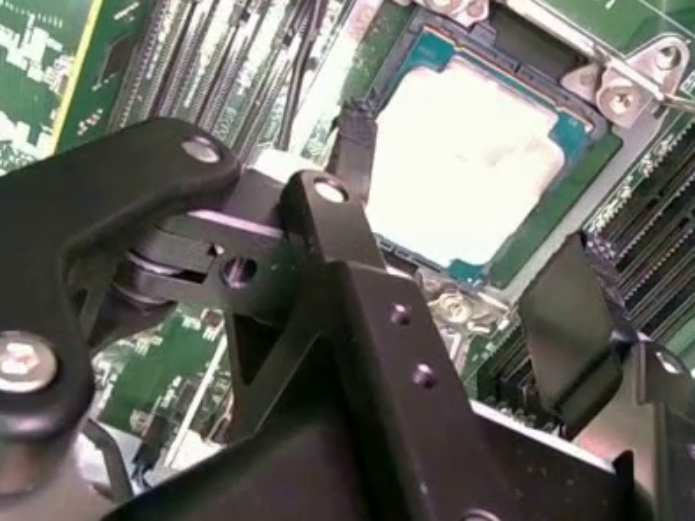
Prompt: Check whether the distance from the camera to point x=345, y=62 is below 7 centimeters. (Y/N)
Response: N.

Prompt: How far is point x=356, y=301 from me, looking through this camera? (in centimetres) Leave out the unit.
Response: 8.5

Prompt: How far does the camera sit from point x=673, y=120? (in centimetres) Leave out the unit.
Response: 15.8

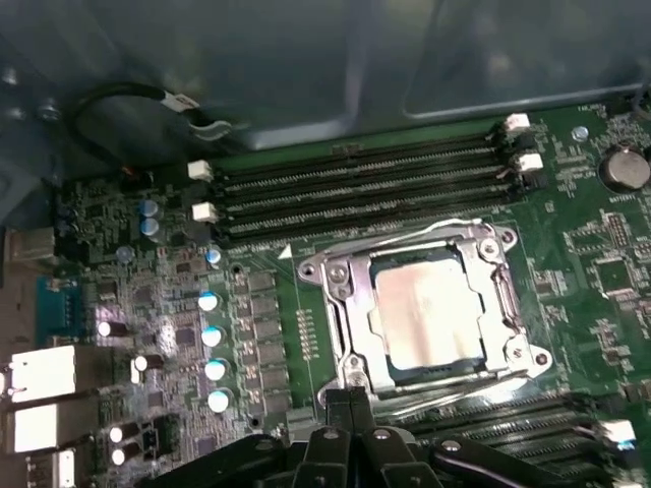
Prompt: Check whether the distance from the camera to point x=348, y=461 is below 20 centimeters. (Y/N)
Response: Y.

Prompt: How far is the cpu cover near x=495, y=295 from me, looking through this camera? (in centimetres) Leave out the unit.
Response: 17.7

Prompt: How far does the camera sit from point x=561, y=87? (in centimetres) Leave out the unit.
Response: 19.2

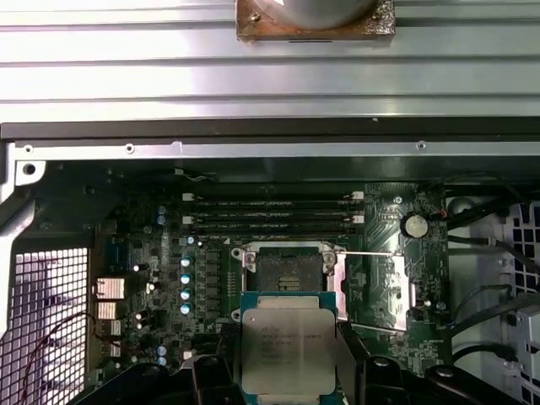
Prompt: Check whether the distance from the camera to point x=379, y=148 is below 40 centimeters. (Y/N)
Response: Y.

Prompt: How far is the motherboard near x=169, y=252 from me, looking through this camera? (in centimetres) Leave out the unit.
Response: 30.5

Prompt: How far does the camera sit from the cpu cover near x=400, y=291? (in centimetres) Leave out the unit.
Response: 25.8

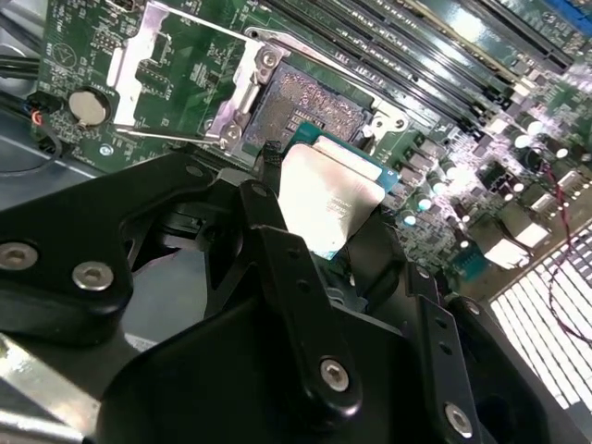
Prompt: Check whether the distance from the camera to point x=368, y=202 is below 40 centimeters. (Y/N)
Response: Y.

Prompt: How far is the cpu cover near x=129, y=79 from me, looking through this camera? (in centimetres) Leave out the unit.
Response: 15.7

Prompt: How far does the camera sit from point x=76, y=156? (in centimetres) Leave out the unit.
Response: 23.0

